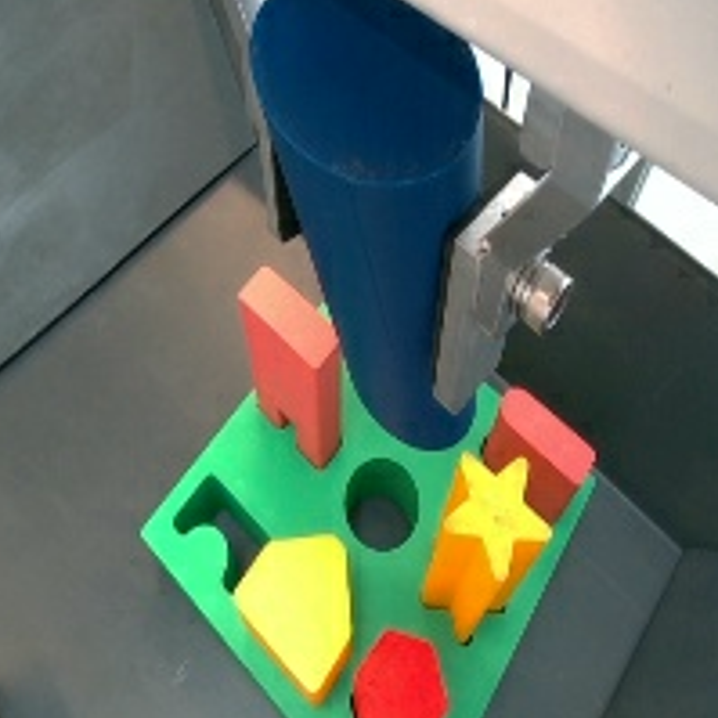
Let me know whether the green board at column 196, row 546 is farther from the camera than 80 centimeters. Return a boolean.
False
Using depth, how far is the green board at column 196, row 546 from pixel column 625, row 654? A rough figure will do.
31 centimeters.
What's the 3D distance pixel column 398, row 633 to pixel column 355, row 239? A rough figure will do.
23 centimeters.
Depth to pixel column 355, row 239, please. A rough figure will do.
12 centimeters.
